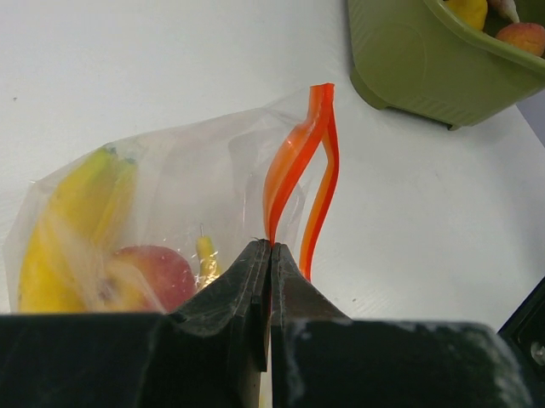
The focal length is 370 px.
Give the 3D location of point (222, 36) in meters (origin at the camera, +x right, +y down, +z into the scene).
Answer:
(-0.062, -0.210, 0.464)

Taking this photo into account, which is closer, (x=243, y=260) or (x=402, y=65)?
(x=243, y=260)

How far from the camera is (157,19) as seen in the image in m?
0.437

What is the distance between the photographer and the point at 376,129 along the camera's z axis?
0.509 m

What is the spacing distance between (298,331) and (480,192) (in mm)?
607

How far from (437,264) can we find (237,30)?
397mm

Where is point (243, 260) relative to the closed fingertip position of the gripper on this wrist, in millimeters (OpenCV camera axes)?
(-9, 0, -28)

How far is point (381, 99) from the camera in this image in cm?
49.7

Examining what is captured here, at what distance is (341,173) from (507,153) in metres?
0.355

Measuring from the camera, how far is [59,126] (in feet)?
1.152

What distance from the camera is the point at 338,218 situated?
17.08 inches

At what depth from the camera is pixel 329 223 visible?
1.397ft

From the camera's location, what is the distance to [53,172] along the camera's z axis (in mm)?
333

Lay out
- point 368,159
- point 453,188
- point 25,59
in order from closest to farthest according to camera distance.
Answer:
point 25,59
point 368,159
point 453,188

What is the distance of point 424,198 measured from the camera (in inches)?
19.69

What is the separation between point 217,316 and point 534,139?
0.785 m

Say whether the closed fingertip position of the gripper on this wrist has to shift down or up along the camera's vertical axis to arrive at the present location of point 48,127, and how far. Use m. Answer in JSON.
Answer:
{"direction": "up", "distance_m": 0.089}

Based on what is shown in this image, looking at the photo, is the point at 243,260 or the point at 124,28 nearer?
the point at 243,260

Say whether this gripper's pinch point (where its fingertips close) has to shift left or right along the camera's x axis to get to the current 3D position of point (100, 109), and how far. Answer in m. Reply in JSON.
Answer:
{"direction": "left", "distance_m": 0.171}

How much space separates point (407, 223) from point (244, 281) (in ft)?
1.357

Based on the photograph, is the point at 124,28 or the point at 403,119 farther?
the point at 403,119

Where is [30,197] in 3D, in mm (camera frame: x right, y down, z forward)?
(-203, -5, 314)

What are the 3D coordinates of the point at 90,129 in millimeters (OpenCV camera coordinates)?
(-175, -72, 361)

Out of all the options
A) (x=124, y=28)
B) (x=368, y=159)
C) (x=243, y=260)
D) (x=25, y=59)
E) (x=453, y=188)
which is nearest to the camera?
(x=243, y=260)

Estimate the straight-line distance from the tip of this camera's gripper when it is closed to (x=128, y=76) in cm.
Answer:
32.9

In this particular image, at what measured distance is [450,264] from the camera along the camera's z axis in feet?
1.564
